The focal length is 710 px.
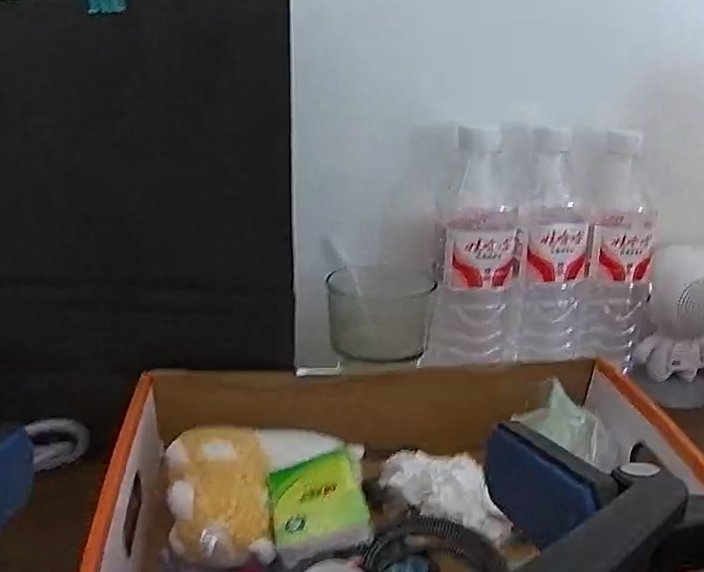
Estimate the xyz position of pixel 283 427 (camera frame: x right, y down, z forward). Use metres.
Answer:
(-0.045, 0.096, 0.478)

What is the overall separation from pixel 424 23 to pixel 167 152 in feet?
0.753

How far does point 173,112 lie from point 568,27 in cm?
32.6

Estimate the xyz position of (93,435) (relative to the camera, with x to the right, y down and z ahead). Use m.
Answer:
(-0.182, 0.108, 0.478)

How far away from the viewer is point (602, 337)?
22.20 inches

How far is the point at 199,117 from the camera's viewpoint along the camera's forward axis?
42.4 centimetres

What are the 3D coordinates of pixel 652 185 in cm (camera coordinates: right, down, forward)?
(26.6, -8.5, 58.7)

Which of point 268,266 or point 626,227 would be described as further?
point 626,227

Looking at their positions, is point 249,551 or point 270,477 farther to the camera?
point 270,477

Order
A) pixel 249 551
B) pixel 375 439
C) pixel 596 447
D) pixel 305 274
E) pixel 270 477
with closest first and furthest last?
pixel 249 551
pixel 270 477
pixel 596 447
pixel 375 439
pixel 305 274

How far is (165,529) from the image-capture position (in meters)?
0.401

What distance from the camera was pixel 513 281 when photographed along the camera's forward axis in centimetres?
54.6

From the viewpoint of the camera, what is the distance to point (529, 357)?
56.4cm

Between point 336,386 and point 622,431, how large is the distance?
0.650 ft

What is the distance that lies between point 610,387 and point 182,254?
30.6cm

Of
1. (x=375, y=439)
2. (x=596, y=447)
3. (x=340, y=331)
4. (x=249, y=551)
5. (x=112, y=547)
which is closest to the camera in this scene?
(x=112, y=547)

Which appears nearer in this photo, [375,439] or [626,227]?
[375,439]

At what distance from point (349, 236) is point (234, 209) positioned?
5.93 inches

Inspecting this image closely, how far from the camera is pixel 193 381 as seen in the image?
46.1 centimetres

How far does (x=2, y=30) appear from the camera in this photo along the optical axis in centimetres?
40.0

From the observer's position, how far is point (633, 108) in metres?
0.563

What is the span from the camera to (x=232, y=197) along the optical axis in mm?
439

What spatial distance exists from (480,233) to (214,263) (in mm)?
201
